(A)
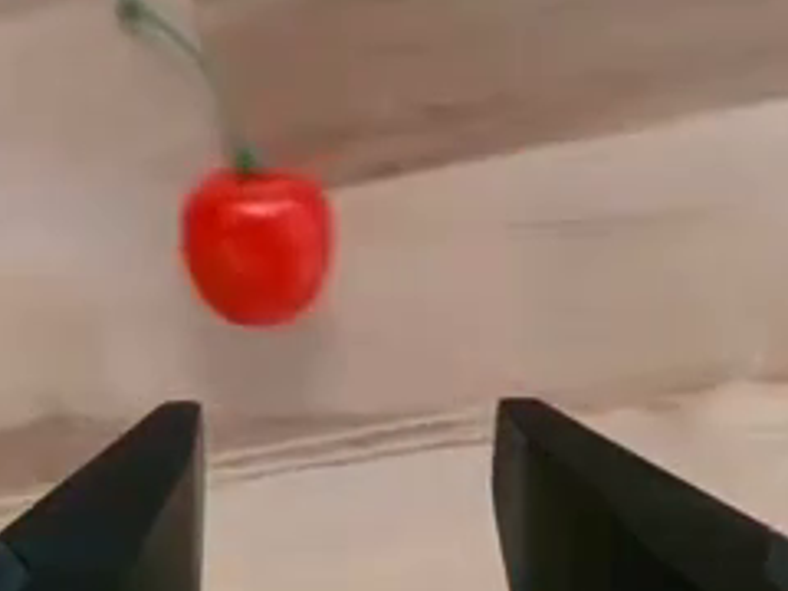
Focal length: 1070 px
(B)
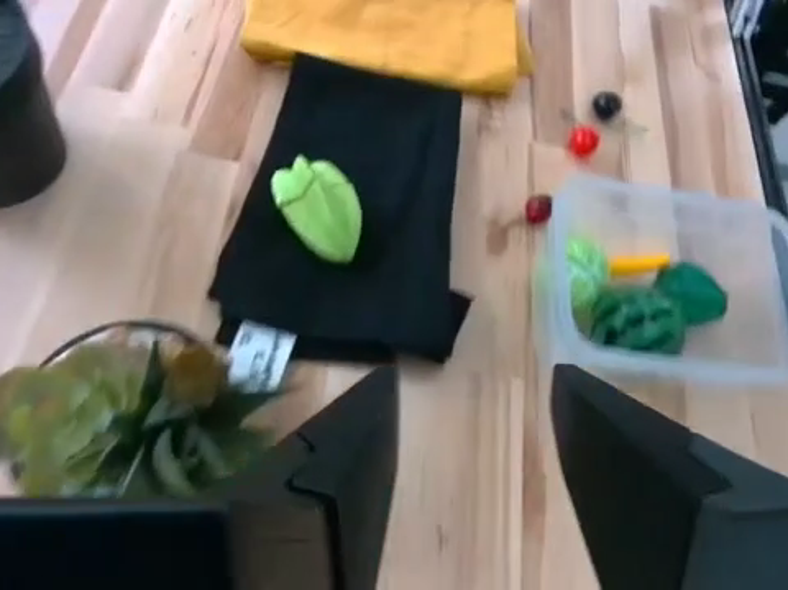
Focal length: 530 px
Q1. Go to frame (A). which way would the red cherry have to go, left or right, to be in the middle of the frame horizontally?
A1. right

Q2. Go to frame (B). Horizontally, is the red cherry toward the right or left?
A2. right

